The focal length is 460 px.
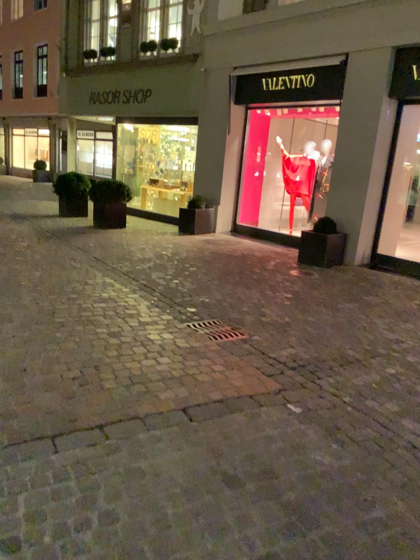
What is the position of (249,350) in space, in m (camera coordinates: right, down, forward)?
(0.32, 0.60, 3.65)

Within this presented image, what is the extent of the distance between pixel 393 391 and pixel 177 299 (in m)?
2.40

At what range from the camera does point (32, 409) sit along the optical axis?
2.45m

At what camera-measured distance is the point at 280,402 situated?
281cm

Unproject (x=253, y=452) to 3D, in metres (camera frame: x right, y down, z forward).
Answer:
(0.22, 0.87, 2.25)

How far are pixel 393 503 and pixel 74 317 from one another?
110 inches

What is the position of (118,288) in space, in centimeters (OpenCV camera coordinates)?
(-98, 16, 497)

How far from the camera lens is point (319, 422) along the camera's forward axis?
2.62 metres

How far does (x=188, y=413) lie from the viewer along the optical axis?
2.57 m

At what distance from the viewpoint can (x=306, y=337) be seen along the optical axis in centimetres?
406

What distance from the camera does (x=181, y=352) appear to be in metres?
3.46

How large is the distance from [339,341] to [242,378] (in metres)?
1.27

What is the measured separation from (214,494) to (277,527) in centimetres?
29

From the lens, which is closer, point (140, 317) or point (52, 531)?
point (52, 531)

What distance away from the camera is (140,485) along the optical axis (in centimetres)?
193

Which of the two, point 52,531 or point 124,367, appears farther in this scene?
point 124,367

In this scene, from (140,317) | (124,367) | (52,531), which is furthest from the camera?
(140,317)

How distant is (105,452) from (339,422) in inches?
52.2

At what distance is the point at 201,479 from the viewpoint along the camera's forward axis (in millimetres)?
2018

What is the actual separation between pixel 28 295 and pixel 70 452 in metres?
2.52

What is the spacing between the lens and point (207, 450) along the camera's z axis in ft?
7.34

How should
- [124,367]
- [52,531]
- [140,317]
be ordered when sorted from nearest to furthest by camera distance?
[52,531], [124,367], [140,317]

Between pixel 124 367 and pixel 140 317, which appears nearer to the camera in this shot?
pixel 124 367
